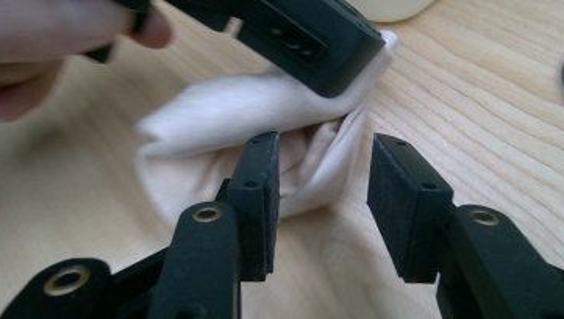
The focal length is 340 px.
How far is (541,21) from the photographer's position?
6.32 inches

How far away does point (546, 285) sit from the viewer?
4.6 centimetres

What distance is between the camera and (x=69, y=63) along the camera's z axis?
0.631 feet

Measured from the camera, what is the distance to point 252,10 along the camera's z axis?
0.287 ft

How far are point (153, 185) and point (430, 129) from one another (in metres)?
0.109

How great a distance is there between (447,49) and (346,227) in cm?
10.3

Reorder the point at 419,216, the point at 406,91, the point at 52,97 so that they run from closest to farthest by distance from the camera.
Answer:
the point at 419,216 < the point at 406,91 < the point at 52,97

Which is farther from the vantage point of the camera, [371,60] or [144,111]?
[144,111]

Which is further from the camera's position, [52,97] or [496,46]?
[52,97]

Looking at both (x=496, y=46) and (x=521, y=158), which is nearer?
(x=521, y=158)

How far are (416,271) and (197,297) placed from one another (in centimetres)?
4.6

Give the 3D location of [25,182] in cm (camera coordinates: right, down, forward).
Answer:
(-11.4, 1.0, 15.6)

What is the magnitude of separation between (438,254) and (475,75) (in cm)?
11.6

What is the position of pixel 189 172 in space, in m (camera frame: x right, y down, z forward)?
(-0.027, 0.004, 0.103)

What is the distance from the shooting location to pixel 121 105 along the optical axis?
171 mm

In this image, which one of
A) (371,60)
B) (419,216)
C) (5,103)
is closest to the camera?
(419,216)

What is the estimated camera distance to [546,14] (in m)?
0.162

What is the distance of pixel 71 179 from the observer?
0.153 metres

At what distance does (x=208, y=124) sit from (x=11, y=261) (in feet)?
0.349

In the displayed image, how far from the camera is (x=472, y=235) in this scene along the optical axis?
0.056 metres

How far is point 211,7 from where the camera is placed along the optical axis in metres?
0.081

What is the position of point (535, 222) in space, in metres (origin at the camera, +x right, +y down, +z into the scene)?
(0.089, 0.022, 0.114)
